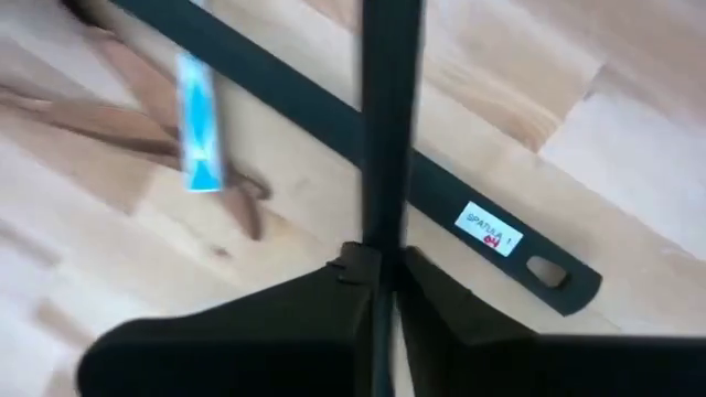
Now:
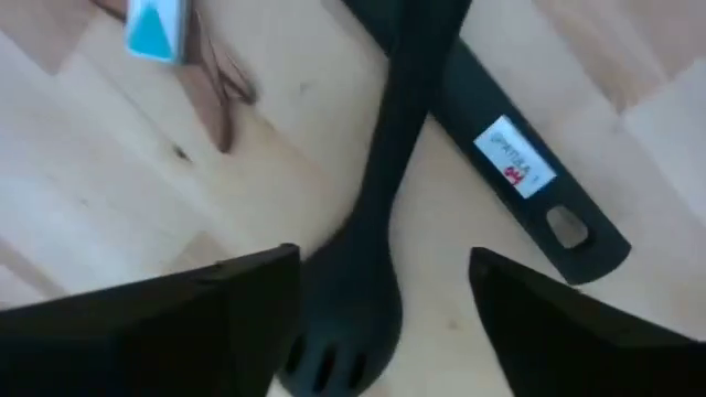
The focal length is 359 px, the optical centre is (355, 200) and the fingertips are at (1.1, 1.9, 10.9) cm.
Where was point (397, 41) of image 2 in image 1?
[365, 161]
